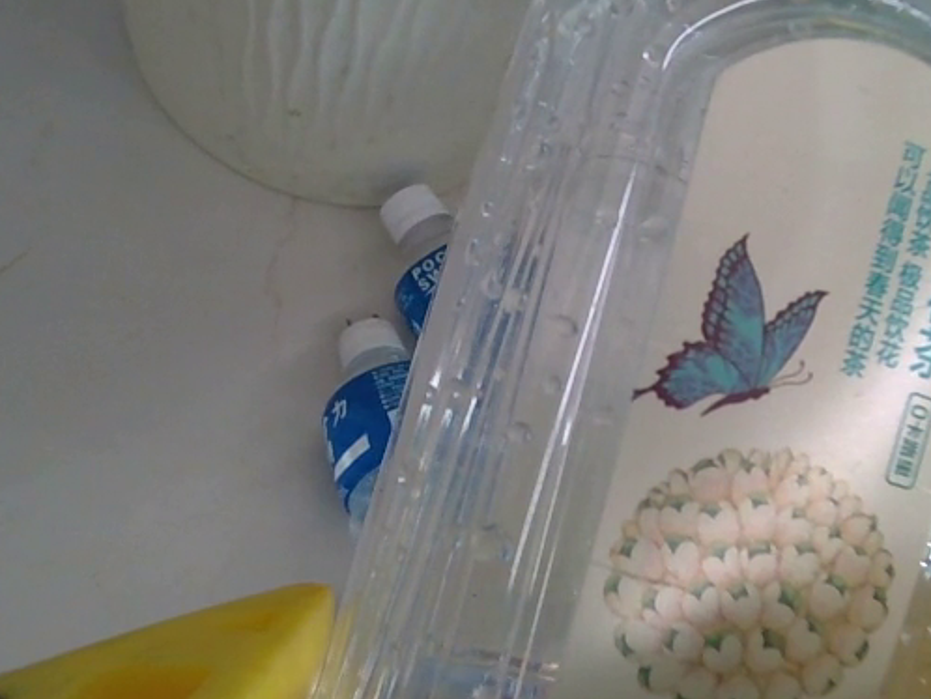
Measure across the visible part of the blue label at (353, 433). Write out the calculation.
Actual size ~ 5.2 cm
Edge pixels: (336, 485), (377, 367)
Size in the image = sqrt((377 - 336)**2 + (485 - 367)**2) = 125 px
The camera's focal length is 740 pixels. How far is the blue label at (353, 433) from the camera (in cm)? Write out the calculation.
Depth = focal length * actual size / size in the image = 740 * 5.2 / 125 = 30.8 cm
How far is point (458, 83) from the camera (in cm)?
32.3
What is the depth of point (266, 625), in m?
0.08
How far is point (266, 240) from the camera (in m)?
0.38
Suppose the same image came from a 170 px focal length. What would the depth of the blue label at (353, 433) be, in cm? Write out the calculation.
Depth = focal length * actual size / size in the image = 170 * 5.2 / 125 = 7.1 cm
